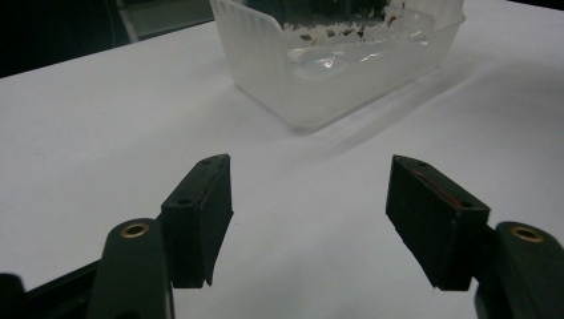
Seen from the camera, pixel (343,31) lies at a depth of 35.9 centimeters.
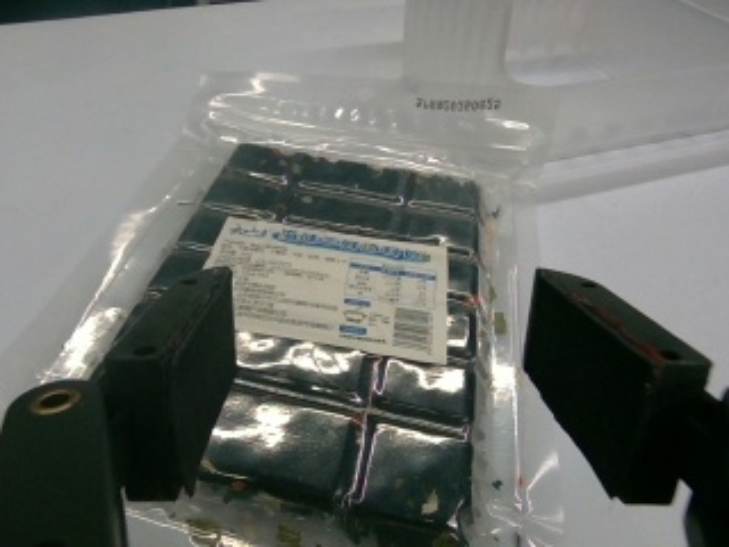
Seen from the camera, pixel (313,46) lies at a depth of 37.4 centimeters.
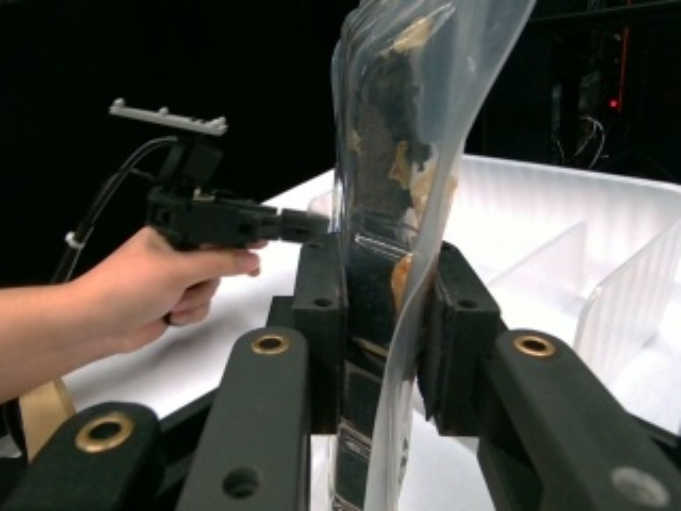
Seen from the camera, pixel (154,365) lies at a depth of 38.6 centimeters.
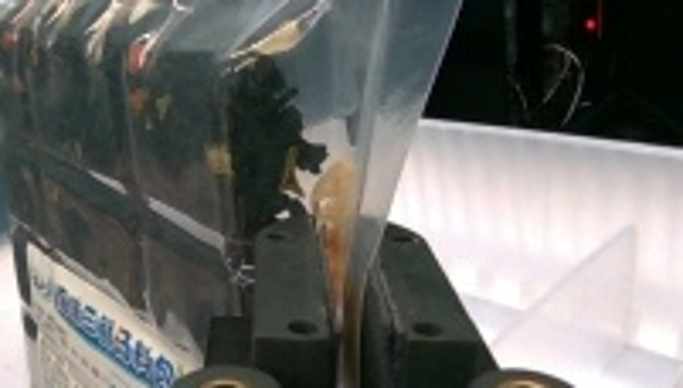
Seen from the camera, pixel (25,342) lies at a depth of 20.4 centimeters.
